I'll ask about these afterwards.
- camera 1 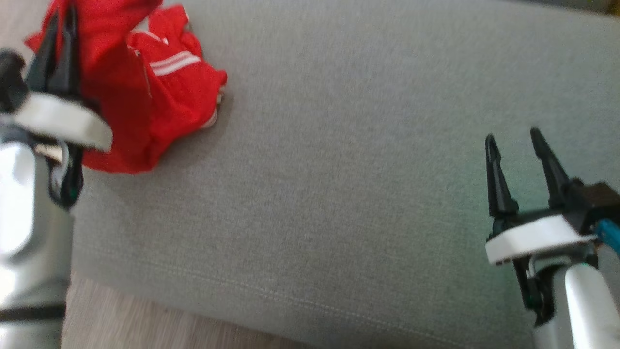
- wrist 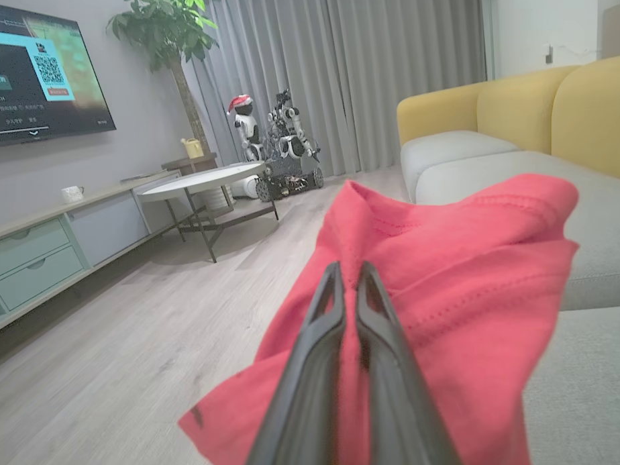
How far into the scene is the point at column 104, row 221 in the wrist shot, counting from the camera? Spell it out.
two hundred four centimetres
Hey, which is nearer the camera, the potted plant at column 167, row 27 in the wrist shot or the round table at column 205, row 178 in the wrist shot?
the round table
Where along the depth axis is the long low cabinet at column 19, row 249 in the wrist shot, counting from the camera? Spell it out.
one hundred fifty-nine centimetres
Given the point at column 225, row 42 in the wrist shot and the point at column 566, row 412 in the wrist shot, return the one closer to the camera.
the point at column 566, row 412 in the wrist shot
